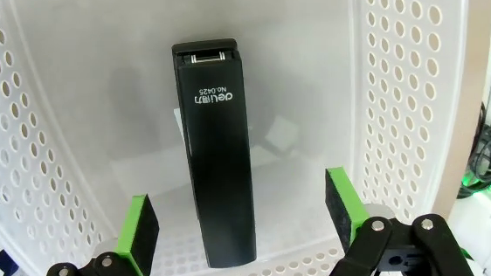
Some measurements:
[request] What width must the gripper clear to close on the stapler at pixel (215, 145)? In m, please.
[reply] Probably around 0.028 m.
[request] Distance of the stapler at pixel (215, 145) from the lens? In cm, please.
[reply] Estimated at 13.6 cm.
